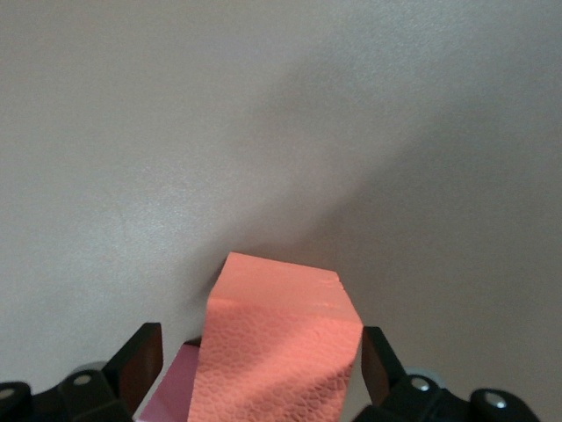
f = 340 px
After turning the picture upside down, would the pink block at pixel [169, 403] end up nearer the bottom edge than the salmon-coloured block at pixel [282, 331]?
No.

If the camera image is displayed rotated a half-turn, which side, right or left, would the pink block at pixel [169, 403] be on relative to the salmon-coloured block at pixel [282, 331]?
Right.

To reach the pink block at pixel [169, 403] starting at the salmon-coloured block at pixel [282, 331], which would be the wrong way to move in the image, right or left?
Right.

